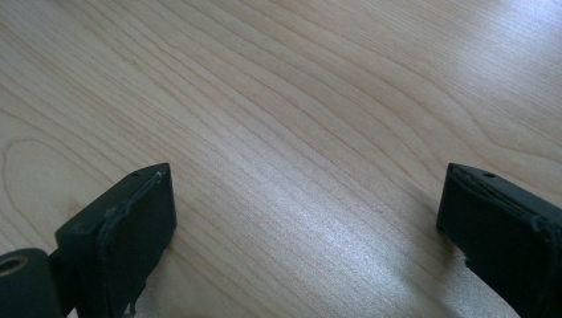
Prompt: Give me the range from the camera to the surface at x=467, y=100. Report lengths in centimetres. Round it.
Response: 12 cm

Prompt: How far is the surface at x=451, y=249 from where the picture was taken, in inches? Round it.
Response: 4 in

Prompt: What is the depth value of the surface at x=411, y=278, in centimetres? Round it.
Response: 9 cm

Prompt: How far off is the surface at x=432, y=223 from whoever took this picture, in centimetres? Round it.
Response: 10 cm

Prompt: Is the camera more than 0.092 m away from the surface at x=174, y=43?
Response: yep

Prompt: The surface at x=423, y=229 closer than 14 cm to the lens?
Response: yep

